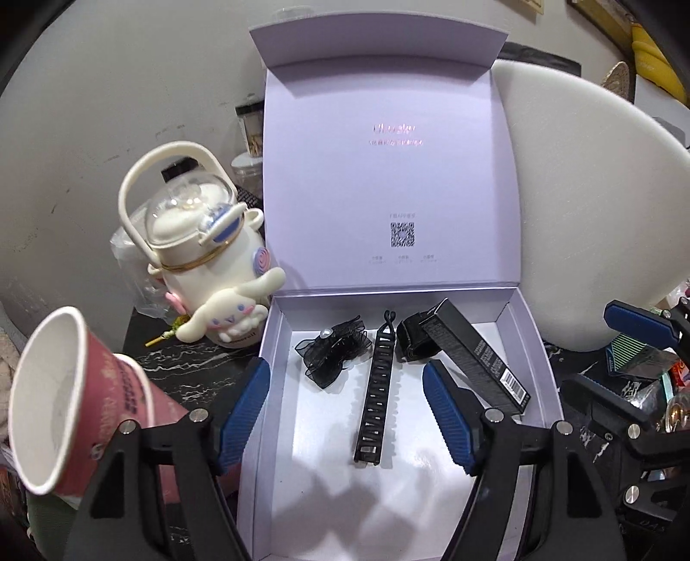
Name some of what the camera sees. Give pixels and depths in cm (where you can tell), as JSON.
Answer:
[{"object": "pink paper cup", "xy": [73, 397]}, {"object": "long black hair clip", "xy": [375, 389], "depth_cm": 18.7}, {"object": "black band", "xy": [411, 343]}, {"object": "slim black barcode carton", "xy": [478, 356], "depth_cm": 17.0}, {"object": "white Cinnamoroll bottle", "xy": [207, 268], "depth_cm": 17.0}, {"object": "open lilac box", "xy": [276, 432], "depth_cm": 19.2}]

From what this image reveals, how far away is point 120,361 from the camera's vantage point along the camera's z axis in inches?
3.59

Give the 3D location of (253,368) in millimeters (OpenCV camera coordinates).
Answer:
(-37, 32, 102)

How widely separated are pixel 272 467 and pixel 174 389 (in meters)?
0.141

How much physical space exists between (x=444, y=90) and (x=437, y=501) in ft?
1.122

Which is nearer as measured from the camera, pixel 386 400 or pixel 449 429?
pixel 449 429

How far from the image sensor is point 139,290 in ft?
0.684

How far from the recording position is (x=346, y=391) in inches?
8.52

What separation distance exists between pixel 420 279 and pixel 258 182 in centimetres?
24.8

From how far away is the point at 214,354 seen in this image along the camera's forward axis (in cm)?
25.3

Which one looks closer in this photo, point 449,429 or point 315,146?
point 449,429

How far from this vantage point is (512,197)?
18.7 cm

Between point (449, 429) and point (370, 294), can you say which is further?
point (370, 294)

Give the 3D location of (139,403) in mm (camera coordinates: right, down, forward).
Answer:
(-88, 48, 82)

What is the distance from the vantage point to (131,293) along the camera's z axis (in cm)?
21.0

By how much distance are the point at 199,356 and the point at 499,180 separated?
0.343 meters

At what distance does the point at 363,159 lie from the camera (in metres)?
0.192

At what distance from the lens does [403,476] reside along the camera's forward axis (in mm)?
165
